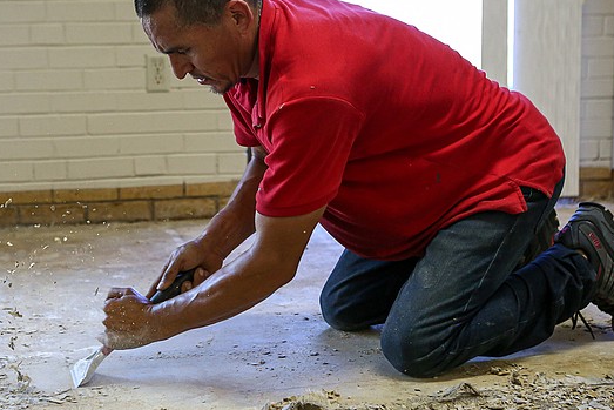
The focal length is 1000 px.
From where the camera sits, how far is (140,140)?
4.60 m

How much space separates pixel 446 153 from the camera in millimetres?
2474

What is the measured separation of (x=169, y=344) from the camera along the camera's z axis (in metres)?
2.79

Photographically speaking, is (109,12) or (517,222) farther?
(109,12)

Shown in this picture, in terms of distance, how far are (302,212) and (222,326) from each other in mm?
921

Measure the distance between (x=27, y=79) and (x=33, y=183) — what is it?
0.47 m

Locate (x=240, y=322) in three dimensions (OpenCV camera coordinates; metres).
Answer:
(-0.20, 0.35, 3.02)

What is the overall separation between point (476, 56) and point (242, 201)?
254 cm

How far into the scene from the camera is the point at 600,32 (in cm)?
509

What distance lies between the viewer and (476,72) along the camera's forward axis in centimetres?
259

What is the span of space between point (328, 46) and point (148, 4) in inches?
15.7

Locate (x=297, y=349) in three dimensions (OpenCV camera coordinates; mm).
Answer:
(-26, 396, 2757)

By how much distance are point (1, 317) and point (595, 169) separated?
3253 mm

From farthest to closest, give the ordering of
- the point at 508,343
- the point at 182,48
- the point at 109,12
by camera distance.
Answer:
1. the point at 109,12
2. the point at 508,343
3. the point at 182,48

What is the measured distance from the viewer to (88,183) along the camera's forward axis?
4570 millimetres

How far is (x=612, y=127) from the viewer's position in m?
5.17

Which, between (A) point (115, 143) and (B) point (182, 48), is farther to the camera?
(A) point (115, 143)

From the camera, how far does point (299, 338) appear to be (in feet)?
9.37

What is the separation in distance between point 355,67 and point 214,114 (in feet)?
8.22

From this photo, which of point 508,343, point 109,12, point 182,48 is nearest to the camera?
point 182,48

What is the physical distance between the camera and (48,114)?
449 centimetres

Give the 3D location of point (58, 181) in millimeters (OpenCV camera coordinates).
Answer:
(-1141, -108, 4547)

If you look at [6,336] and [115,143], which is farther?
[115,143]
